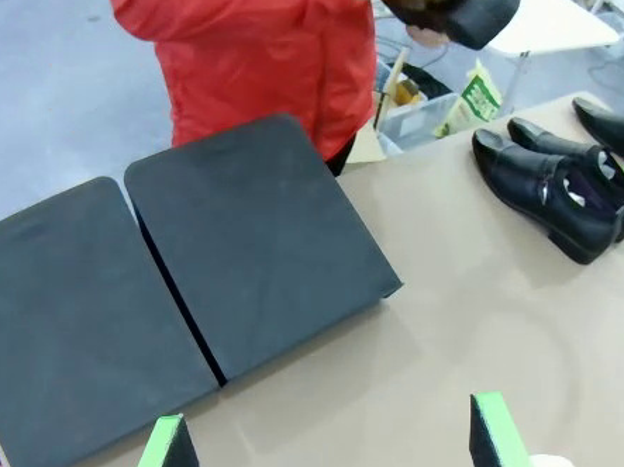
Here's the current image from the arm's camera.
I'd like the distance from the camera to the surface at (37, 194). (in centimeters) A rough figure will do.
183

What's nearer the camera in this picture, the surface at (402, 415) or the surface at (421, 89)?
surface at (402, 415)

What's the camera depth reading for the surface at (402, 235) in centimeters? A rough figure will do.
66

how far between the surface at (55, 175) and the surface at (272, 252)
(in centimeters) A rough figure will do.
172

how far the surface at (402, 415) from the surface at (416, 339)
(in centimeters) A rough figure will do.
10

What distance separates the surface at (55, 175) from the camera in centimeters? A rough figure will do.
189

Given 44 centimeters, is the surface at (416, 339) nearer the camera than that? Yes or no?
No

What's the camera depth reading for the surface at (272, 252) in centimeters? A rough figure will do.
52

